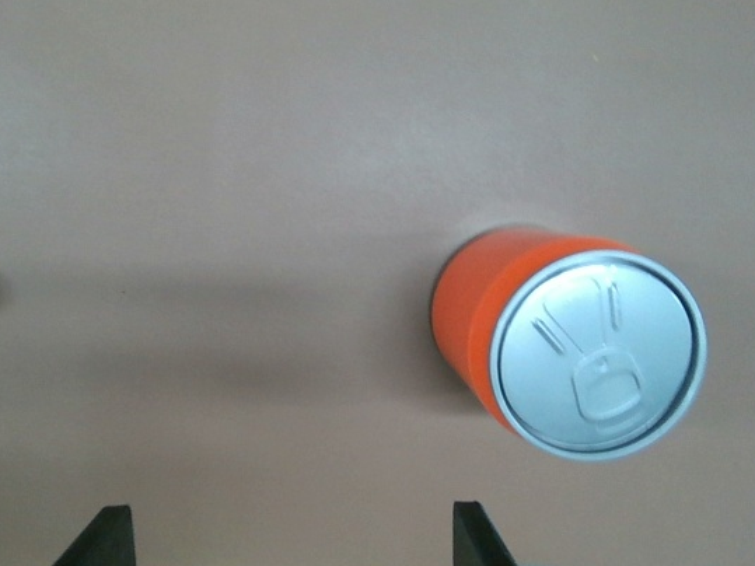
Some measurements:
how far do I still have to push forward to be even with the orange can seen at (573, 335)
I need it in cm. It's 24.6 centimetres.
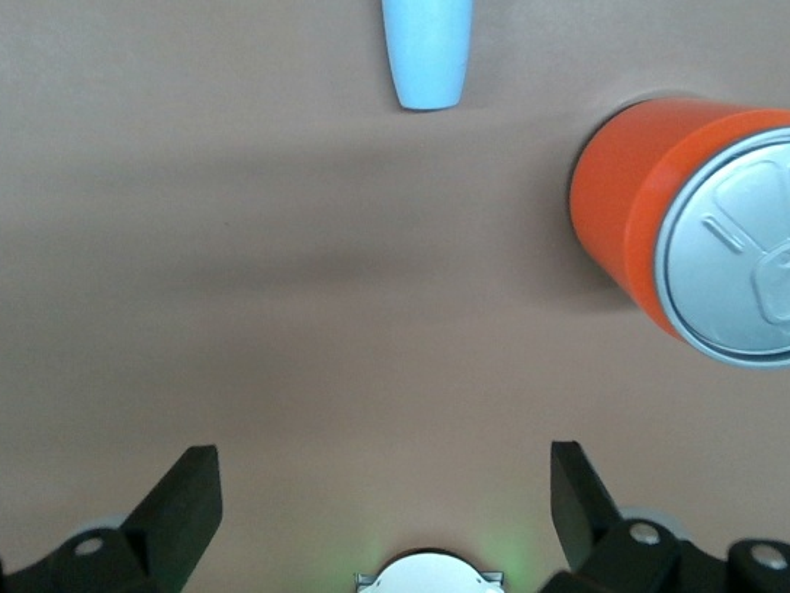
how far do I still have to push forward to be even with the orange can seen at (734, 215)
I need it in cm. It's 19.9 centimetres.
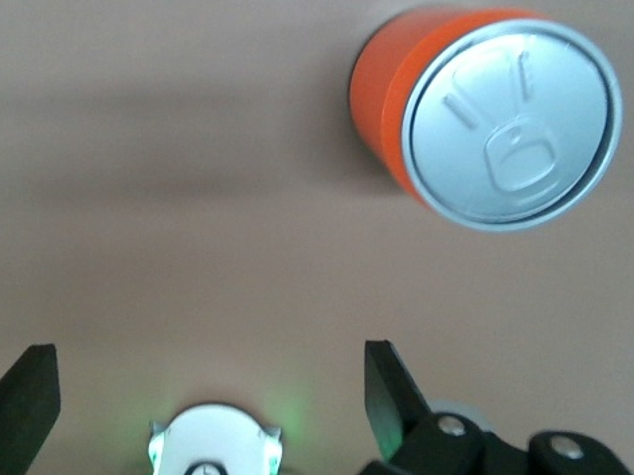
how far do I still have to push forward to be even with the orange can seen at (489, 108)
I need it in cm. It's 23.5 centimetres.
